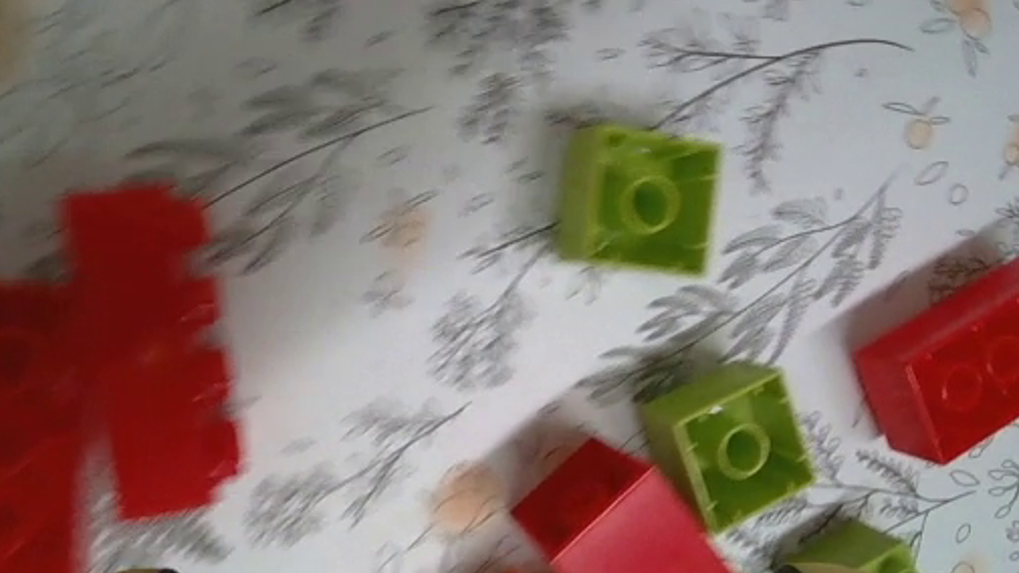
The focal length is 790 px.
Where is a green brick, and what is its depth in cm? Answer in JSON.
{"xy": [638, 208], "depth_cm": 18.4}
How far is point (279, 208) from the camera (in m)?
0.182
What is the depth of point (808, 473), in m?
0.195
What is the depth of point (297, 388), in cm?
18.6
